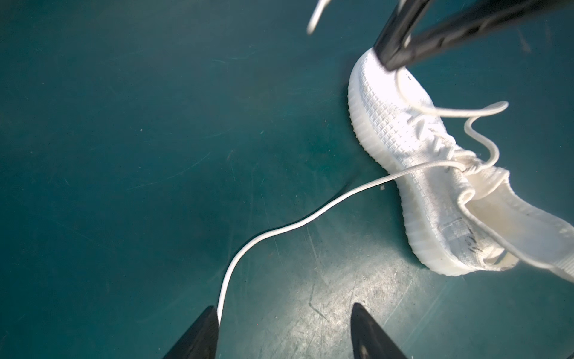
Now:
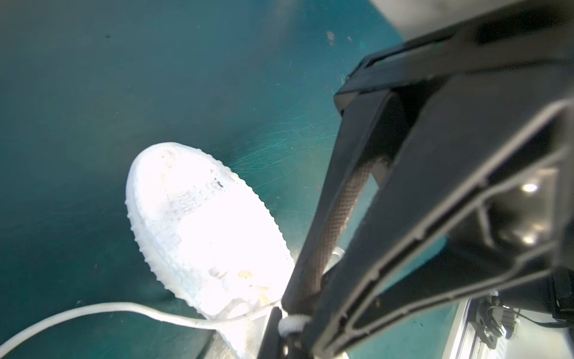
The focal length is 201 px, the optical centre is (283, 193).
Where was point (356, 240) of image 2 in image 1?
moved
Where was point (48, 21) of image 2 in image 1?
out of view
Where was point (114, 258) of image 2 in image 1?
[335, 117]
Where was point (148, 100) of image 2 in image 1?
[359, 31]
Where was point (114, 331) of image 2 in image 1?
[331, 156]
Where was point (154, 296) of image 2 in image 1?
[351, 146]
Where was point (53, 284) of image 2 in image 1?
[309, 121]
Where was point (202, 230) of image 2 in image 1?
[399, 100]
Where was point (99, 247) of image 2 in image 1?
[328, 109]
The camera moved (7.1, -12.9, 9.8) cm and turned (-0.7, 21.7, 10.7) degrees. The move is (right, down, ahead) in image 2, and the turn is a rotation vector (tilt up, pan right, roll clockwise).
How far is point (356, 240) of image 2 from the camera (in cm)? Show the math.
In image 1: it moved, so can't triangulate
Depth ≈ 4.9 cm
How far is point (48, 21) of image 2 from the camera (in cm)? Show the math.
In image 1: out of view, so can't triangulate
Depth ≈ 14.7 cm
